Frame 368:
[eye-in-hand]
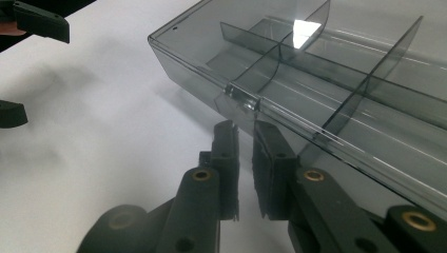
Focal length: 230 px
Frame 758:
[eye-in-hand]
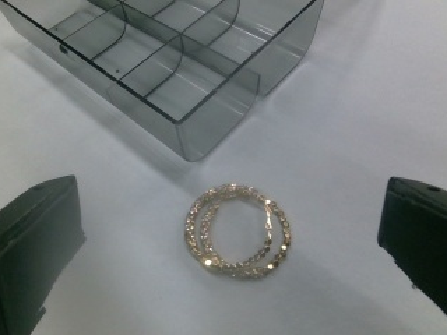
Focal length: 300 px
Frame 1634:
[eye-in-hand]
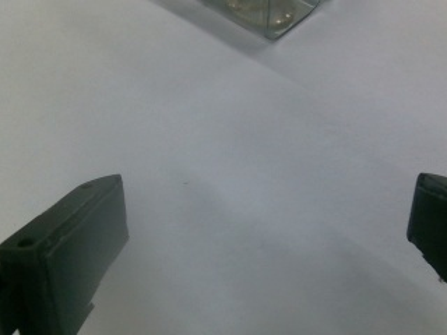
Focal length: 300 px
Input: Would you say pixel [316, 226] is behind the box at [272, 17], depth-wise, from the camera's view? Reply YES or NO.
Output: NO
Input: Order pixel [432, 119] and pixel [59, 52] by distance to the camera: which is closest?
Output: pixel [432, 119]
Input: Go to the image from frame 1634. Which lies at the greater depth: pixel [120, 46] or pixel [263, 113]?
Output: pixel [120, 46]
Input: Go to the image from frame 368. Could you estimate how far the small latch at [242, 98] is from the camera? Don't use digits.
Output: nine centimetres
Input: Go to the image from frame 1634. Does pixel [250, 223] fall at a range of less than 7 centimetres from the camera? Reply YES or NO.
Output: NO
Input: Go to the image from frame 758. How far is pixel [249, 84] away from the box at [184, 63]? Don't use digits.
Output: six centimetres
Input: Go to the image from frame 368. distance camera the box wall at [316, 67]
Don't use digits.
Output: fourteen centimetres
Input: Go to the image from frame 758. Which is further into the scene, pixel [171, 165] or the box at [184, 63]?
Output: the box at [184, 63]
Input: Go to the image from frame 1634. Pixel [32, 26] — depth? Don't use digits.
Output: twenty-one centimetres
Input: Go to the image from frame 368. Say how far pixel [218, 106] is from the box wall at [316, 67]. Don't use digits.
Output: seven centimetres
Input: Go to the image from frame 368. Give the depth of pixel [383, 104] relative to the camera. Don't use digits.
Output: thirteen centimetres
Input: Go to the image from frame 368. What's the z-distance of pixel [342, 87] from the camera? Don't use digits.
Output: fourteen centimetres
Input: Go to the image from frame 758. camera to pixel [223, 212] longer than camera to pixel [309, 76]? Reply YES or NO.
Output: NO
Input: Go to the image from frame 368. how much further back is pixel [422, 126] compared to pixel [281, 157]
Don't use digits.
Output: five centimetres
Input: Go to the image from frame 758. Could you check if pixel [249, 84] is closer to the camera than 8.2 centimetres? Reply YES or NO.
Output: NO
